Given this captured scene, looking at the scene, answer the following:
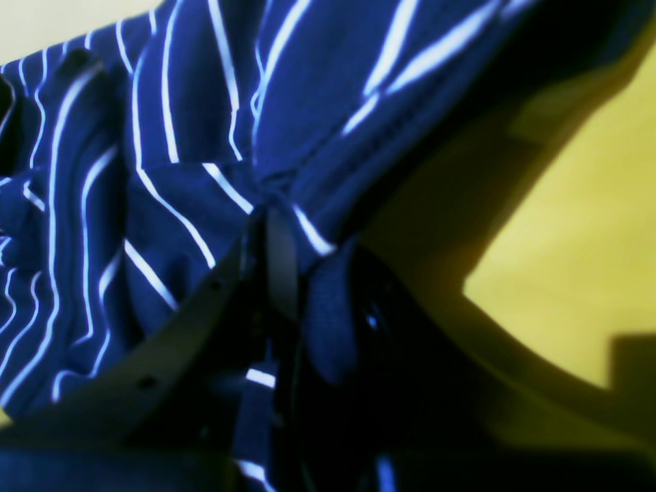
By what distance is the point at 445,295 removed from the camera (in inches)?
4.71

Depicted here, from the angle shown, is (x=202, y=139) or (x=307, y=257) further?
(x=202, y=139)

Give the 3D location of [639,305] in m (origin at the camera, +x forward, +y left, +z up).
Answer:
(0.107, -0.083, -0.016)

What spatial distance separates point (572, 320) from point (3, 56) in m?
0.421

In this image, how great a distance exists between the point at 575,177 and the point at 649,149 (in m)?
0.020

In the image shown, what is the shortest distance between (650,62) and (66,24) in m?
0.328

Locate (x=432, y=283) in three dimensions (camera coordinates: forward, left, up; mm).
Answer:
(121, -32, -12)

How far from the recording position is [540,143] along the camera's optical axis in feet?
0.362

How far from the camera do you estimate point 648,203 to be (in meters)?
0.108

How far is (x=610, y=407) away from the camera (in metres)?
0.106

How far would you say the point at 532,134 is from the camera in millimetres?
110

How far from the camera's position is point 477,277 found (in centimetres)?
11.7

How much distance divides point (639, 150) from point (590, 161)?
13 millimetres

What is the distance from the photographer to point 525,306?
11.0 cm

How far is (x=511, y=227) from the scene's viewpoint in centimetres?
11.4

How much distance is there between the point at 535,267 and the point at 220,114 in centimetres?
11.9

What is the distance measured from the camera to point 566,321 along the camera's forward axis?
10.9cm

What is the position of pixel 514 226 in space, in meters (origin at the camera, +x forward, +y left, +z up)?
(0.114, -0.054, 0.006)

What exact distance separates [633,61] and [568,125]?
0.021 meters
